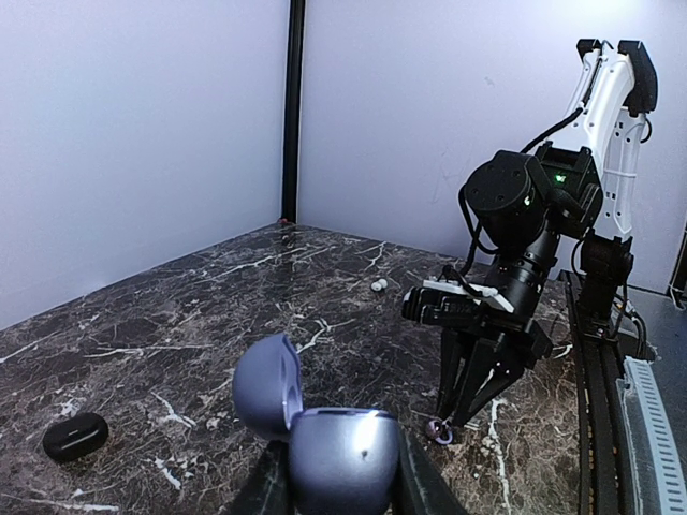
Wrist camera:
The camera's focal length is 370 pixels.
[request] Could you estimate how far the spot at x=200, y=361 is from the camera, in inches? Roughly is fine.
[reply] The depth is 16 inches.
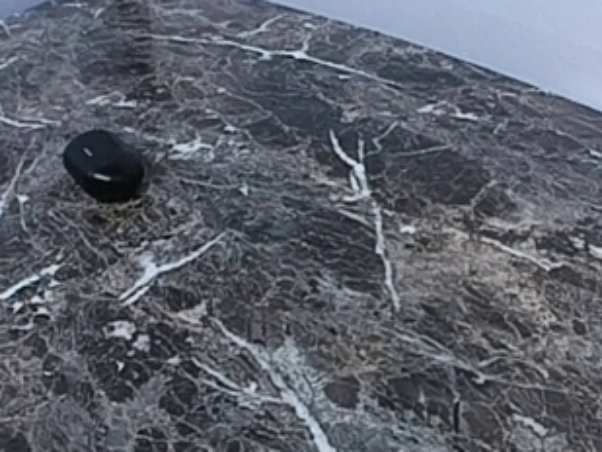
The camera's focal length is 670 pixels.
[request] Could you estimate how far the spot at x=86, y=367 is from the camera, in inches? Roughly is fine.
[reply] The depth is 11 inches.
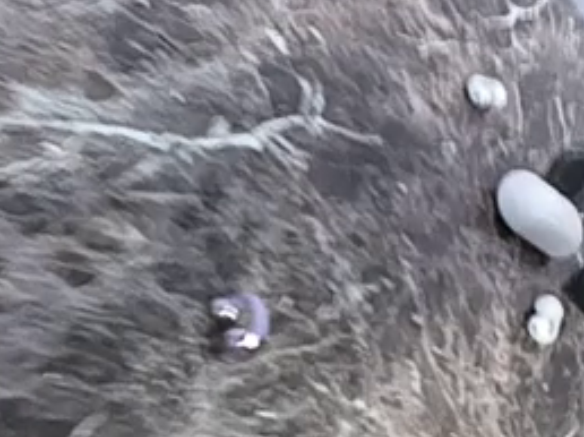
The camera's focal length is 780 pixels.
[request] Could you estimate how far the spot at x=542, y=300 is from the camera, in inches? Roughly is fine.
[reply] The depth is 17 inches.
